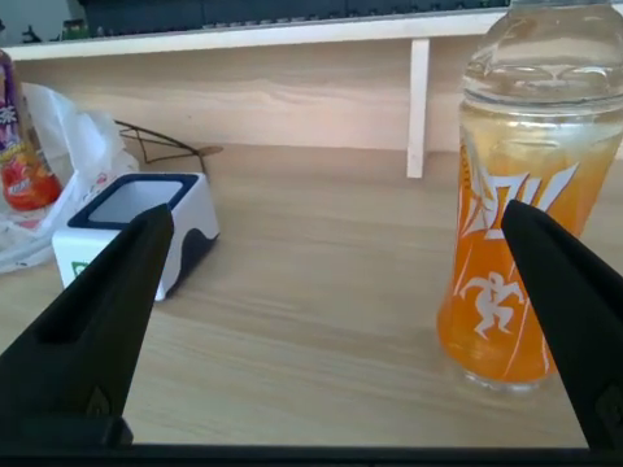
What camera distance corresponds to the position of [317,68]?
0.600 m

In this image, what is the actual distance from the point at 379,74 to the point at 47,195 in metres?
0.462

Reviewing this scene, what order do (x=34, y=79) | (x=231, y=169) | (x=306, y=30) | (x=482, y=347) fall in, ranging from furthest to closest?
(x=34, y=79), (x=231, y=169), (x=306, y=30), (x=482, y=347)

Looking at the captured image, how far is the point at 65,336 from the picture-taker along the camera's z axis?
8.2 cm

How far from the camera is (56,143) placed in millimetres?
538

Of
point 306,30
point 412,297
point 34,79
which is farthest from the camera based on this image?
point 34,79

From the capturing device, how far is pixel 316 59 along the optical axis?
0.593 meters

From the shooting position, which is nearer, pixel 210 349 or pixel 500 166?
pixel 500 166

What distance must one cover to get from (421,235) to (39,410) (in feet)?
1.217

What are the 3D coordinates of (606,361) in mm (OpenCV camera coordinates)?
(57, 25, 81)

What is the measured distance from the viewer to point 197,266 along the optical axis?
395 millimetres

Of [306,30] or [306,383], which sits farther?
[306,30]

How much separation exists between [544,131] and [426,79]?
327 mm

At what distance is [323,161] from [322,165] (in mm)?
16

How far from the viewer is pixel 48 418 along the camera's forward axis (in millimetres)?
63

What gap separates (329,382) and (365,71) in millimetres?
444

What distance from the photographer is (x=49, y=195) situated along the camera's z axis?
54.5cm

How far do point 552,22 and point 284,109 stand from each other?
0.522 meters

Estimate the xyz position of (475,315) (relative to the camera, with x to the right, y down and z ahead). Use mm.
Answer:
(85, 43, 220)

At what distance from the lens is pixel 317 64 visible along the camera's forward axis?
1.957 ft

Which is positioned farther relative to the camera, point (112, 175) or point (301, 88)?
point (301, 88)

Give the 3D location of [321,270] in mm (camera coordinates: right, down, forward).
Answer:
(9, 32, 373)

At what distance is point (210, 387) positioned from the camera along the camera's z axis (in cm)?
27.5
